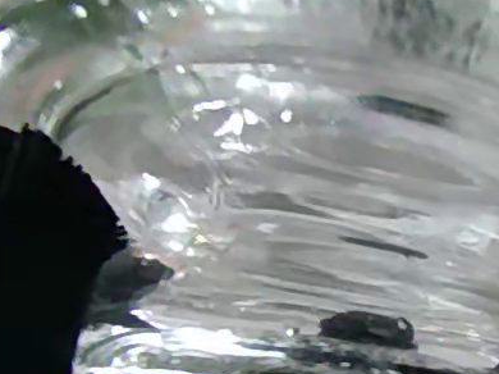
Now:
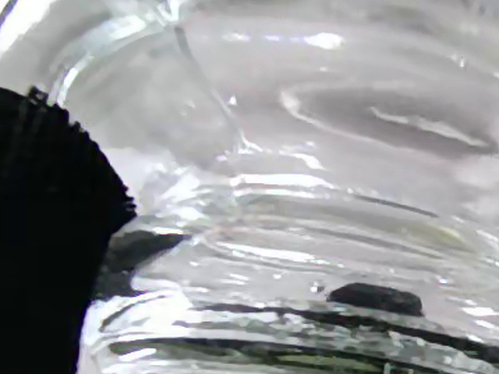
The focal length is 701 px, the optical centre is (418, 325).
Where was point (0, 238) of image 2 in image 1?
on the gripper
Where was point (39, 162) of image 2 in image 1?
on the gripper
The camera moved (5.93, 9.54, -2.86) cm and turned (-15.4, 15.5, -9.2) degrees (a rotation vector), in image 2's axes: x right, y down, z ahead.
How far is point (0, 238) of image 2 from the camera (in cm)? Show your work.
Same point in image 1: it moves with the camera, so can't triangulate
Depth by eye ≈ 7.1 cm
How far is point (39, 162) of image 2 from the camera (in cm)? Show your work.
Same point in image 1: it moves with the camera, so can't triangulate
Depth by eye ≈ 7.7 cm
